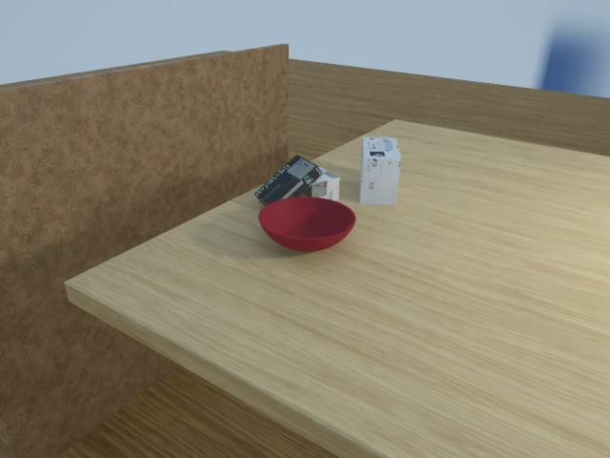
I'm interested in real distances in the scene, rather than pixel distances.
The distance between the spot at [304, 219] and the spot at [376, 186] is 13.8 centimeters.
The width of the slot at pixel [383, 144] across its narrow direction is 2.8 centimeters.
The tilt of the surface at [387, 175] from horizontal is 90 deg.
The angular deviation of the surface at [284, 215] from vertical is 40 deg.
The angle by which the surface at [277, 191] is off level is 33 deg.
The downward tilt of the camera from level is 27 deg.
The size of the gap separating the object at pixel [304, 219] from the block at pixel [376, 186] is 8.6 centimeters.
